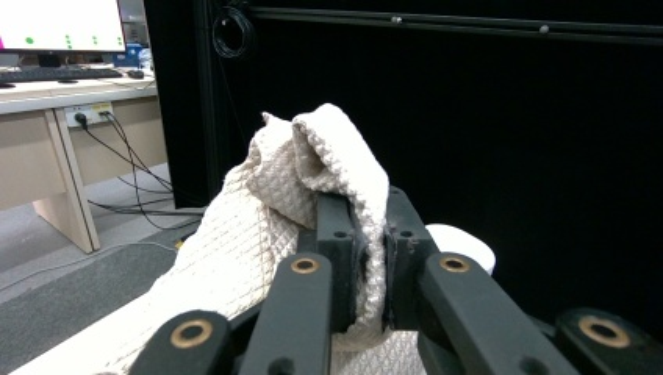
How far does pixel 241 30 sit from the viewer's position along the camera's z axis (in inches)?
47.25

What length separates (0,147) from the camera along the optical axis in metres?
1.19

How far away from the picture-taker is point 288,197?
124 millimetres

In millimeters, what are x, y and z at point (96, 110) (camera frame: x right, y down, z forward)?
(-957, -317, 1371)

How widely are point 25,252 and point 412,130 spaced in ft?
5.85

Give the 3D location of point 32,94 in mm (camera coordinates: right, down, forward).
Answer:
(-1077, -337, 1213)

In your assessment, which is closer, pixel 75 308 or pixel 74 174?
pixel 75 308

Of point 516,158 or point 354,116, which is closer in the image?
point 516,158

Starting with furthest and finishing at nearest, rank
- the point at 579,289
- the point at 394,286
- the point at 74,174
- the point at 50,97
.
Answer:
the point at 74,174 > the point at 50,97 > the point at 579,289 > the point at 394,286

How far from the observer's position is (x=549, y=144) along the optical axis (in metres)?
0.88

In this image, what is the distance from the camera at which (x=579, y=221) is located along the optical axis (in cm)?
89.4

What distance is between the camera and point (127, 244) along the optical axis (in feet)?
5.37

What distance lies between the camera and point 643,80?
2.432 feet

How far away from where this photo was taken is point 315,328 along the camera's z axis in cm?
5.5

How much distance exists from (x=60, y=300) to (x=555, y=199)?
1.74m

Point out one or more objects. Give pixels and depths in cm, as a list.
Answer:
- cloth [258, 235]: 13.1 cm

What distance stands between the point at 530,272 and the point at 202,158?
4.385 feet

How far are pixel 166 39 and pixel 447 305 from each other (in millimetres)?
1441
